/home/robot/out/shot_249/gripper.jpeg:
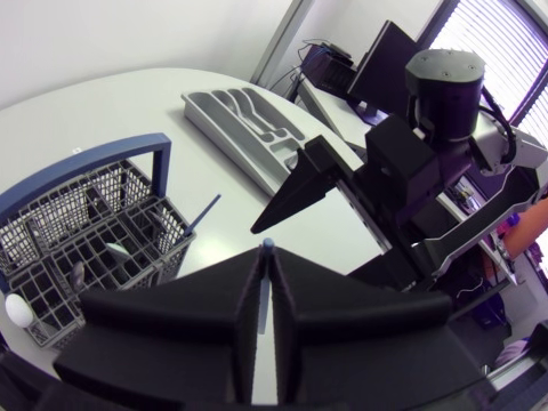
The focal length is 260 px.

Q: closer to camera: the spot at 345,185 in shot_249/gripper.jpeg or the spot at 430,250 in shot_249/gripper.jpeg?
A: The spot at 345,185 in shot_249/gripper.jpeg.
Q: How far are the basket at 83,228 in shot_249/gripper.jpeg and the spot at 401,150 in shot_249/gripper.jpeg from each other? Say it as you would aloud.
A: Eleven inches.
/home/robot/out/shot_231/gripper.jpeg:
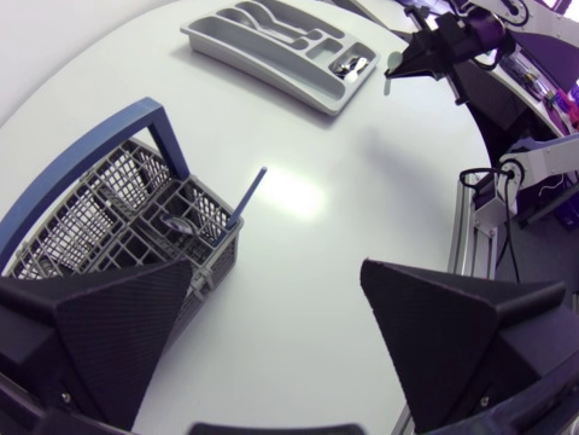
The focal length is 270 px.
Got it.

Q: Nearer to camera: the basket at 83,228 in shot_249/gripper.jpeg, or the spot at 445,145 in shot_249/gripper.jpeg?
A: The spot at 445,145 in shot_249/gripper.jpeg.
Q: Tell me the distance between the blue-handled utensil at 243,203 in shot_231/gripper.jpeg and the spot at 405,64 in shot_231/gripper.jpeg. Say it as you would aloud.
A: Twelve inches.
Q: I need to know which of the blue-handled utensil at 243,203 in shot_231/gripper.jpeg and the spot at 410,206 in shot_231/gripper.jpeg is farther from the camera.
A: The spot at 410,206 in shot_231/gripper.jpeg.
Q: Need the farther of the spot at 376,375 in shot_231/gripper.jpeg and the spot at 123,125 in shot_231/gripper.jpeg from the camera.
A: The spot at 376,375 in shot_231/gripper.jpeg.
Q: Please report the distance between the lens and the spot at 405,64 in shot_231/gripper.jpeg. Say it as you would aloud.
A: Twelve inches.
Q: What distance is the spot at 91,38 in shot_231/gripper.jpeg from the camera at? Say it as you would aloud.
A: Seventeen inches.
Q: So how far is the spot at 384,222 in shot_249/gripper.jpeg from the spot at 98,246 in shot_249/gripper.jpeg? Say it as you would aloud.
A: Ten inches.
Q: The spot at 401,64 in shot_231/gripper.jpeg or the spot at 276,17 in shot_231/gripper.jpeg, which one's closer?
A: The spot at 401,64 in shot_231/gripper.jpeg.
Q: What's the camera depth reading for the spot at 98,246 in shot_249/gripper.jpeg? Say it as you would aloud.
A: Eight inches.
